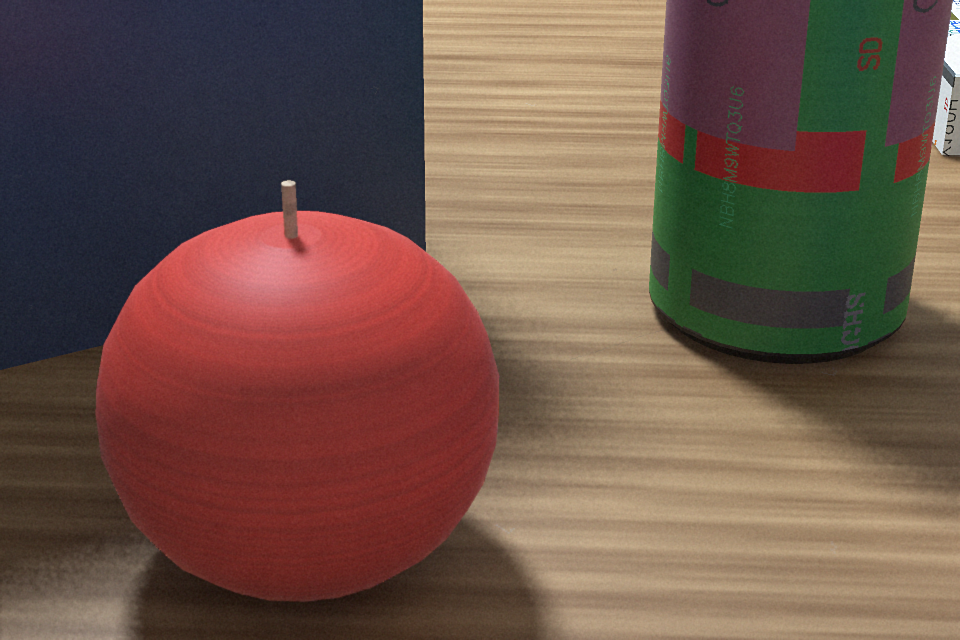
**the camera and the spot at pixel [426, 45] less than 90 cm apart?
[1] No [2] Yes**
[2] Yes

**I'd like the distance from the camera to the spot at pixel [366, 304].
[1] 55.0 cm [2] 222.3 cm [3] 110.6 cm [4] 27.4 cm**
[4] 27.4 cm

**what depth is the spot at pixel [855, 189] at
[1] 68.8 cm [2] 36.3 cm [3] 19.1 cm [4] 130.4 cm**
[2] 36.3 cm

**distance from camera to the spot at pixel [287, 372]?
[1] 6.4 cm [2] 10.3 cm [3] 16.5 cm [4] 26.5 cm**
[4] 26.5 cm

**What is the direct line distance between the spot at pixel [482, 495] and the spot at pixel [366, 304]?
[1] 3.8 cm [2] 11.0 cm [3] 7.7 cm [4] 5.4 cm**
[3] 7.7 cm

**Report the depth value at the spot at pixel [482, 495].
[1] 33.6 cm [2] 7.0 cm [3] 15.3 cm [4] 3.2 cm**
[1] 33.6 cm

